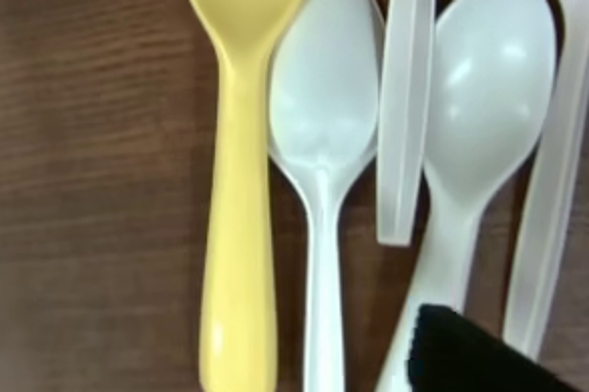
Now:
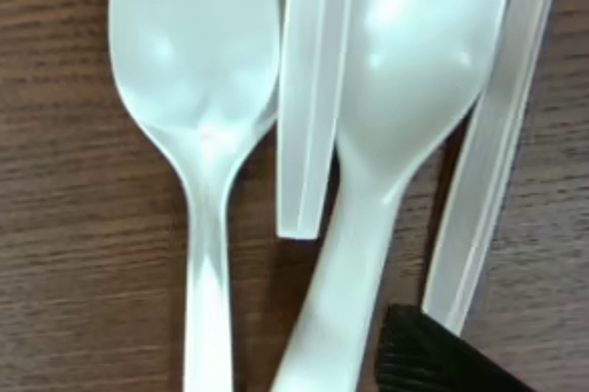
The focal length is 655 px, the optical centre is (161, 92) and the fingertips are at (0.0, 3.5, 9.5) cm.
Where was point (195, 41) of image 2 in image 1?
[314, 96]
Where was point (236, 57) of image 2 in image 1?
[344, 109]
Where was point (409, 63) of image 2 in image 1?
[480, 114]
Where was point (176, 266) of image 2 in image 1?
[299, 275]
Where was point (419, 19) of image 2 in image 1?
[486, 82]
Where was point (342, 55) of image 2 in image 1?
[426, 106]
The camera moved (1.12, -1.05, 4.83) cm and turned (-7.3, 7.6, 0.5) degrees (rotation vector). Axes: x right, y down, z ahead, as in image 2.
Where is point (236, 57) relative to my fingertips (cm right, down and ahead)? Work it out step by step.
Match in image 1: (344, 109)
Lens distortion: small
Corrected for the turn = (344, 109) rotated by (7.3, -7.6, -0.5) degrees = (253, 25)
Disparity in y = 25 - 57 = -32 px
Pixels from centre = 25 - 92 = -67 px
Depth = (focal length * move down - pixels from centre * move ahead) / disparity = (655 * (-1.05) - (-67) * 4.83) / (-32) = (-687.75 - (-323.61)) / (-32) = -364.14 / (-32) = 11.4 cm
Right of the camera = (x - centre x) * depth / focal length = (236 - 161) * 11.4 / 655 = 1.3 cm
Down from the camera = (y - centre y) * depth / focal length = (57 - 92) * 11.4 / 655 = -0.6 cm
From the fingertips = (right, down, depth) - fingertips = (1.3, -0.6, 11.4) - (0.0, 3.5, 9.5) = (1.3, -4.1, 1.9) cm
Between the fingers? no
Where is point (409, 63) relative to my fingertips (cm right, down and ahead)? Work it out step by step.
Match in image 1: (480, 114)
Lens distortion: small
Corrected for the turn = (480, 114) rotated by (7.3, -7.6, -0.5) degrees = (379, 29)
Disparity in y = 29 - 63 = -34 px
Pixels from centre = 29 - 92 = -63 px
Depth = (focal length * move down - pixels from centre * move ahead) / disparity = (655 * (-1.05) - (-63) * 4.83) / (-34) = (-687.75 - (-304.29)) / (-34) = -383.46 / (-34) = 11.3 cm
Right of the camera = (x - centre x) * depth / focal length = (409 - 161) * 11.3 / 655 = 4.3 cm
Down from the camera = (y - centre y) * depth / focal length = (63 - 92) * 11.3 / 655 = -0.5 cm
From the fingertips = (right, down, depth) - fingertips = (4.3, -0.5, 11.3) - (0.0, 3.5, 9.5) = (4.3, -4.0, 1.8) cm
Between the fingers? no
